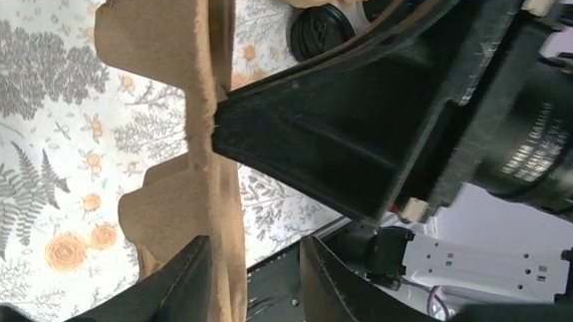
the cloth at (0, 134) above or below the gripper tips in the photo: above
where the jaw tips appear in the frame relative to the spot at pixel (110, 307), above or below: above
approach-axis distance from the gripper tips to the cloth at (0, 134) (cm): 20.8
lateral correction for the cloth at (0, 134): left
